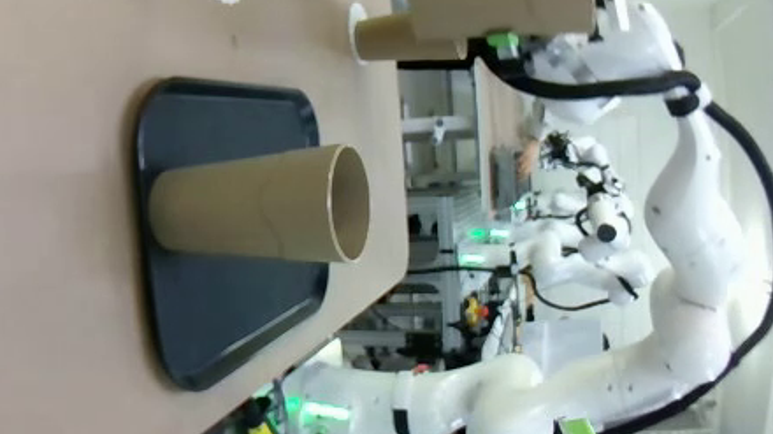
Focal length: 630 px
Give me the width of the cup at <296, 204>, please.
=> 71 millimetres
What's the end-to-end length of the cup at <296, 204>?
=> 171 millimetres
